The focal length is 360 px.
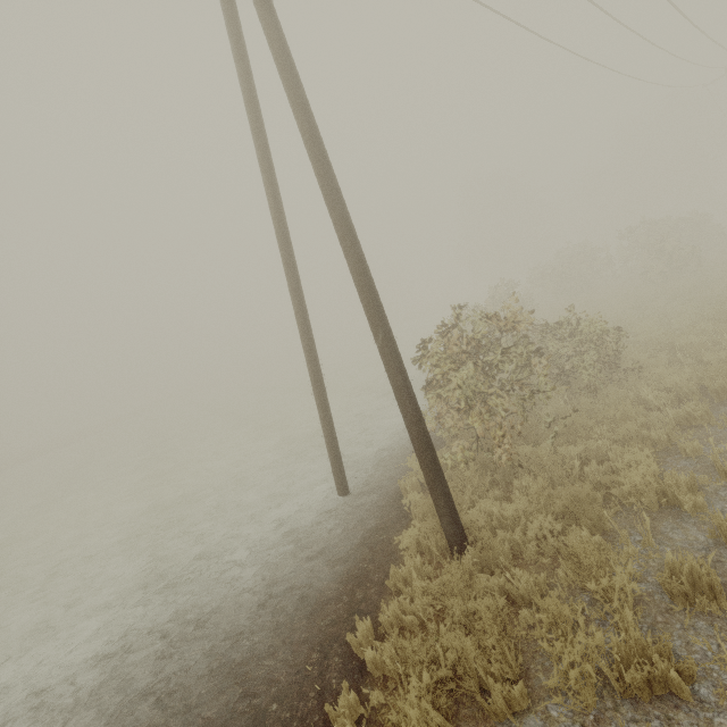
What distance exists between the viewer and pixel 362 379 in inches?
914

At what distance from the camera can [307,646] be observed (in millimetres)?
4652

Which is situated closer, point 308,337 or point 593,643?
point 593,643

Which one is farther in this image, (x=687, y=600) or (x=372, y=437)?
(x=372, y=437)

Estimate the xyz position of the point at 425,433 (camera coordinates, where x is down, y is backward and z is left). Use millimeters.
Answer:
(947, -4930, -840)

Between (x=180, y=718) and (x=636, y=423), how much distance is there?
8042mm

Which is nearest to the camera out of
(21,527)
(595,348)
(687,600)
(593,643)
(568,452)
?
(593,643)

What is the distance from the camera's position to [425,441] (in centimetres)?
492

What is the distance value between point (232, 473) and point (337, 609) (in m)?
9.50

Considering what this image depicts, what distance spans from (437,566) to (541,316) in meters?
19.2

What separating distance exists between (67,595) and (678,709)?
11.2 metres

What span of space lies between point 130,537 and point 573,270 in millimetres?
26994

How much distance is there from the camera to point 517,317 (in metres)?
6.77

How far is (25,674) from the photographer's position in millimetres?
6125

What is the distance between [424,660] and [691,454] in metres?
4.85

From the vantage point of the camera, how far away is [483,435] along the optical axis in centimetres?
705

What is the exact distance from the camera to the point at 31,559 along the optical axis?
1162cm

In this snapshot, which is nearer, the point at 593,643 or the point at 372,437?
the point at 593,643

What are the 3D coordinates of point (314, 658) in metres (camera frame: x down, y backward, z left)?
(3.61, -4.45, 0.61)

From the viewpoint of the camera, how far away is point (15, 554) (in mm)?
12594

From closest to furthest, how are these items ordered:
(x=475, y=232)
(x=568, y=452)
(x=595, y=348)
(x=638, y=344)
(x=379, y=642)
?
(x=379, y=642) < (x=568, y=452) < (x=595, y=348) < (x=638, y=344) < (x=475, y=232)

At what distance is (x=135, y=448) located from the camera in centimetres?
2831

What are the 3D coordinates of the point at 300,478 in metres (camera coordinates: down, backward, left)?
(3.33, -10.49, 1.82)
